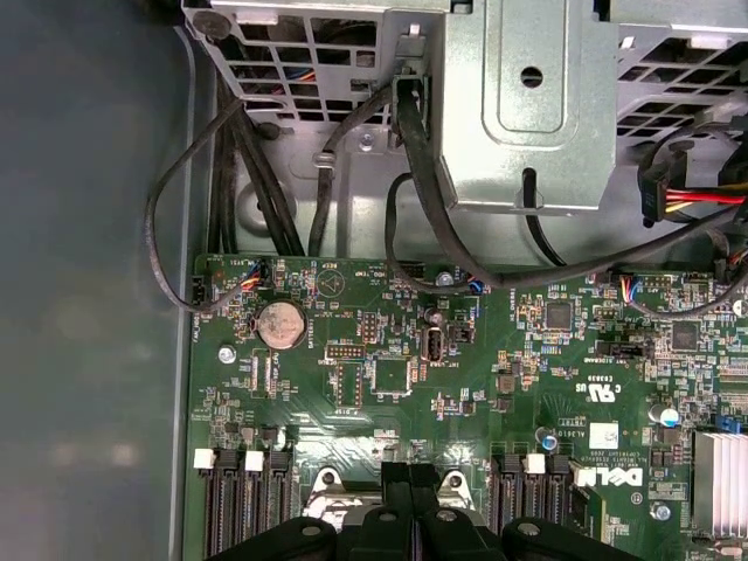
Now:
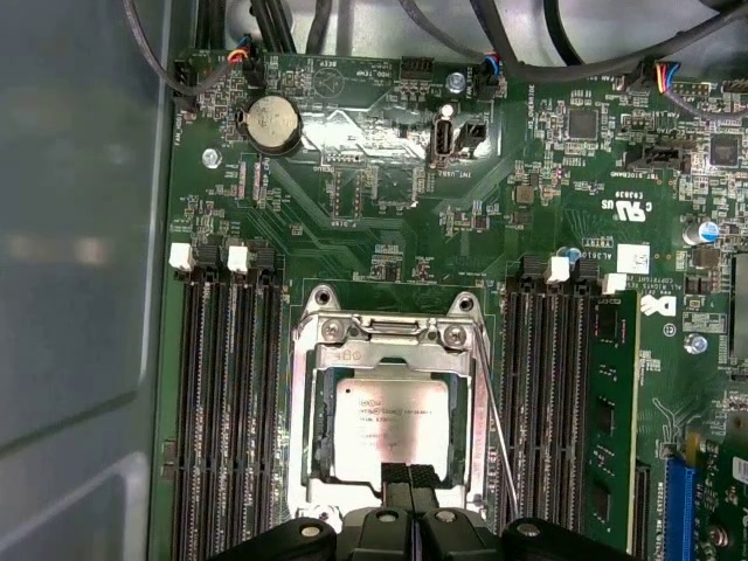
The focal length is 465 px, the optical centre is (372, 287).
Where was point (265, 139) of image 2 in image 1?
[275, 342]
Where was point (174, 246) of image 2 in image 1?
[198, 451]
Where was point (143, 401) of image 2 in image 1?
out of view
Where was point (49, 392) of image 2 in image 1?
out of view
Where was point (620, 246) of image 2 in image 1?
[592, 424]
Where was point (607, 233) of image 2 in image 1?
[580, 413]
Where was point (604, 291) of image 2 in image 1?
[576, 482]
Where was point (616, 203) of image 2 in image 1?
[588, 386]
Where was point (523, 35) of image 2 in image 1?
[505, 225]
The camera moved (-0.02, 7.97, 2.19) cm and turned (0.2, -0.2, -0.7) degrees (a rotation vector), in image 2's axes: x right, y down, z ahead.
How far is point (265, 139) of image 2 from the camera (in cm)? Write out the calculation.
In image 1: (275, 342)
Lens distortion: small
With the camera's turn undone = (275, 342) rotated by (-0.2, 0.2, 0.7) degrees = (276, 342)
Parallax in y = 342 - 139 = 203 px
Pixels from centre = 342 - 287 = 55 px
Depth = (focal length * move down - pixels from centre * move ahead) / parallax = (465 * 7.97 - 55 * 2.19) / 203 = (3706.05 - 120.45) / 203 = 3585.6 / 203 = 17.7 cm
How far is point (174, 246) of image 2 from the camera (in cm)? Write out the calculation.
In image 1: (198, 451)
Lens distortion: small
With the camera's turn undone = (198, 451) rotated by (-0.2, 0.2, 0.7) degrees = (198, 450)
Parallax in y = 450 - 246 = 204 px
Pixels from centre = 450 - 287 = 163 px
Depth = (focal length * move down - pixels from centre * move ahead) / parallax = (465 * 7.97 - 163 * 2.19) / 204 = (3706.05 - 356.97) / 204 = 3349.08 / 204 = 16.4 cm
